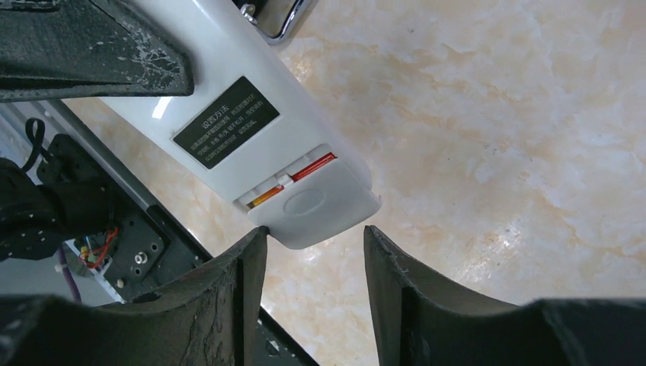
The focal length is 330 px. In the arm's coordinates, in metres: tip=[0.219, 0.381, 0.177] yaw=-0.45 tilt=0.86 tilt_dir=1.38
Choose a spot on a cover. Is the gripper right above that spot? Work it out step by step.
Cover: at (323, 202)
Where the gripper would land: (314, 230)
Offset right in the picture ~ 0.008 m
Offset up in the picture ~ 0.015 m
Picture right, in the arm's axes = (cos(yaw), sin(yaw)) = (cos(-0.45), sin(-0.45)) = (0.900, -0.435)
Picture up, in the arm's axes = (-sin(yaw), cos(yaw)) = (0.435, 0.900)
Move = offset right * picture right + offset up * picture up = 0.008 * (0.900, -0.435) + 0.015 * (0.435, 0.900) = (0.014, 0.010) m
New position = tip + move = (0.219, 0.381) + (0.014, 0.010) = (0.233, 0.391) m
Length of the move = sqrt(0.014**2 + 0.010**2) = 0.017 m
Lined up (within 0.02 m)? 0.017 < 0.02, so yes
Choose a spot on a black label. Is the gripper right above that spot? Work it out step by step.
Black label: at (227, 121)
Where the gripper would land: (314, 230)
Offset right in the picture ~ -0.016 m
Offset up in the picture ~ 0.043 m
Picture right, in the arm's axes = (cos(yaw), sin(yaw)) = (cos(-0.45), sin(-0.45)) = (0.900, -0.435)
Picture up, in the arm's axes = (-sin(yaw), cos(yaw)) = (0.435, 0.900)
Move = offset right * picture right + offset up * picture up = -0.016 * (0.900, -0.435) + 0.043 * (0.435, 0.900) = (0.004, 0.046) m
New position = tip + move = (0.219, 0.381) + (0.004, 0.046) = (0.223, 0.427) m
Length of the move = sqrt(0.004**2 + 0.046**2) = 0.046 m
Lined up (within 0.02 m)? 0.046 >= 0.02, so no
